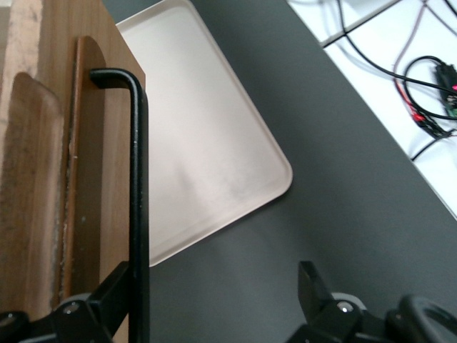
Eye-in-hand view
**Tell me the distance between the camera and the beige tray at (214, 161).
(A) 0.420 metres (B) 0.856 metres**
A

